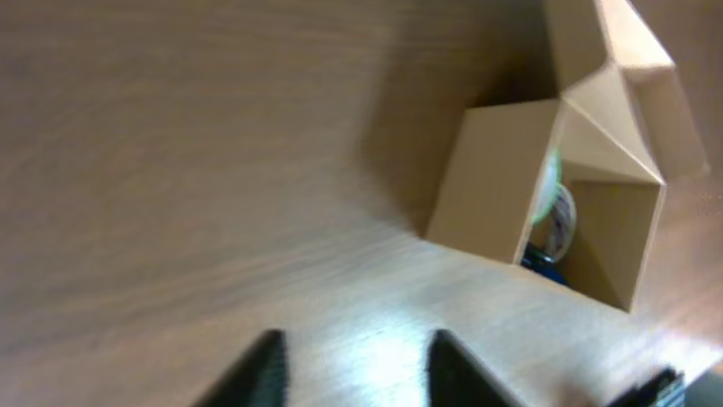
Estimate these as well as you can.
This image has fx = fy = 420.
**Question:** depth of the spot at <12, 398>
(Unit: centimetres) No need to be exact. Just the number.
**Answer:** 24

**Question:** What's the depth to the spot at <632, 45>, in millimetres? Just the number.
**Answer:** 445

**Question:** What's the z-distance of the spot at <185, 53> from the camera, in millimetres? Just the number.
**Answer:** 266

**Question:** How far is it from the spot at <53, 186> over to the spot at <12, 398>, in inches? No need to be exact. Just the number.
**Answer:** 5

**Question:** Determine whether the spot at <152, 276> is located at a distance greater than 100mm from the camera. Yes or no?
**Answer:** yes

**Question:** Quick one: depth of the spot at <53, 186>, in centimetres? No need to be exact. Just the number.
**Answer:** 24

